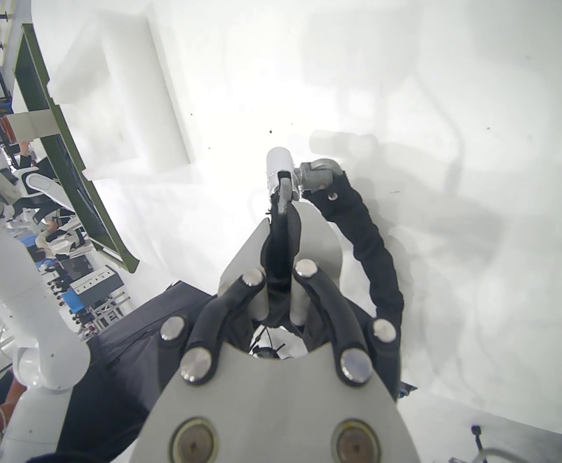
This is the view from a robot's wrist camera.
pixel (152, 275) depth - 333.5 cm
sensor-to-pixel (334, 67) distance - 13.3 cm
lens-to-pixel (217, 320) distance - 7.4 cm
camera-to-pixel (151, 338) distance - 87.2 cm
